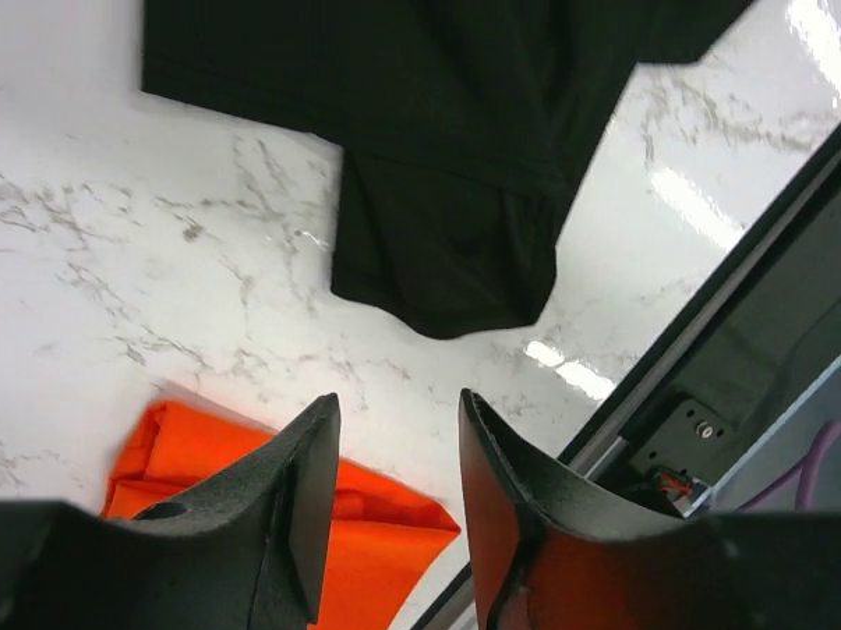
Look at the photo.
[INFO] approach-axis distance from the jaw tips to the black t-shirt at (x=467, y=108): 16 centimeters.
[INFO] required lateral move for the black t-shirt: Right.
